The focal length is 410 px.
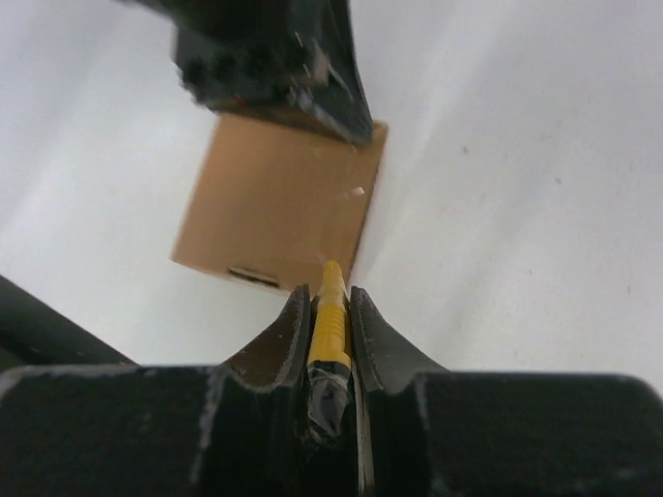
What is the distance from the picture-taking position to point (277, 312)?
280 millimetres

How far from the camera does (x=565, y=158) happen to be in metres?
0.285

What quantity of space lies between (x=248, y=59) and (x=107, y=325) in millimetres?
227

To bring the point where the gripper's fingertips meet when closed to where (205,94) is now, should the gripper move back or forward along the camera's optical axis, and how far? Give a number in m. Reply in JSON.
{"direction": "forward", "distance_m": 0.023}

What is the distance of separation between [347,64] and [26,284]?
0.280 m

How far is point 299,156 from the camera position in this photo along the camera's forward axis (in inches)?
9.26

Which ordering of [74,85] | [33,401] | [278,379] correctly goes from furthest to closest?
[74,85] → [278,379] → [33,401]

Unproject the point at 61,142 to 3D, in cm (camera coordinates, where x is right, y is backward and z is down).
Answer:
(-21.4, -31.3, -8.5)

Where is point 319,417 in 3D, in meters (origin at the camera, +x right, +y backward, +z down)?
(-0.003, -0.083, 0.034)

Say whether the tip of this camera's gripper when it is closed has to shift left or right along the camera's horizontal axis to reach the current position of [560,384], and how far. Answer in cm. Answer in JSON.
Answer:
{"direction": "right", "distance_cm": 2.0}

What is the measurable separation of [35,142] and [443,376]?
38.4cm

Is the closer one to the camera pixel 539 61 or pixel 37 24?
pixel 539 61

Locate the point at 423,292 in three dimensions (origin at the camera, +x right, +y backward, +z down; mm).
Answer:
(59, -276, 28)

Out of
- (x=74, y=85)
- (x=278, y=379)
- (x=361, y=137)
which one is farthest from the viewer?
(x=74, y=85)

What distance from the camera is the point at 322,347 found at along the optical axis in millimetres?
96

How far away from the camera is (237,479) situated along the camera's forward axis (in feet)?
0.156

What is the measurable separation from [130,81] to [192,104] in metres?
0.057

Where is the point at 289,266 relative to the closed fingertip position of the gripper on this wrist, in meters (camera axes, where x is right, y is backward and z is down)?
(-0.025, -0.075, -0.008)

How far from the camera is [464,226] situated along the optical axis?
28.2 cm

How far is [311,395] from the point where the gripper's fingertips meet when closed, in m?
0.065

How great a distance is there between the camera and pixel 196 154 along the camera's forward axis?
0.996ft

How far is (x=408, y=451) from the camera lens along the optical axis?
1.80 inches

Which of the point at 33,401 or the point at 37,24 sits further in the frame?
the point at 37,24

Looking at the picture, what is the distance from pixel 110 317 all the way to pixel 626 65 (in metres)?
0.417

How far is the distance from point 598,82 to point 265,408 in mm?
347

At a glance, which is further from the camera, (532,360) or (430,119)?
(430,119)

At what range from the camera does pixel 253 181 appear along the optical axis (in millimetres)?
236
